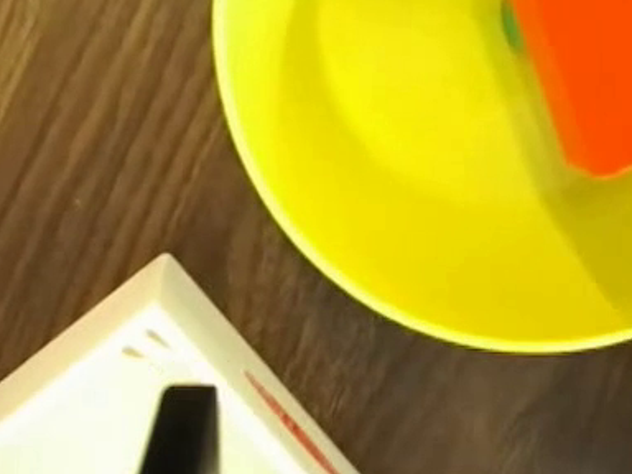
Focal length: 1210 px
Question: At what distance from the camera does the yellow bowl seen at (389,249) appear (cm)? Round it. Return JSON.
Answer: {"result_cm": 34}

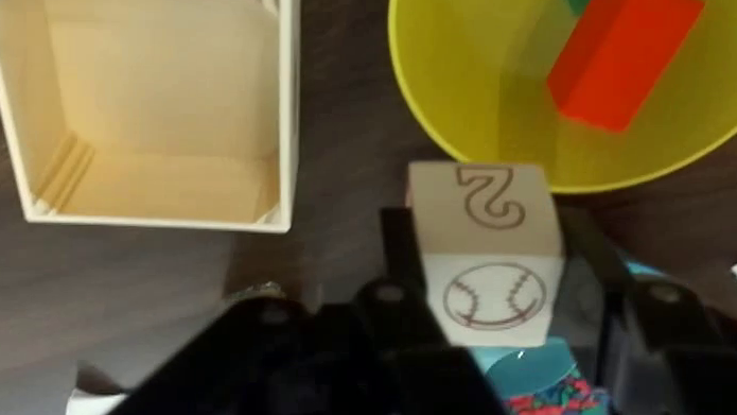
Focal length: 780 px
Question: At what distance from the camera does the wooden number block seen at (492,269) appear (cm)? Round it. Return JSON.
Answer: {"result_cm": 15}

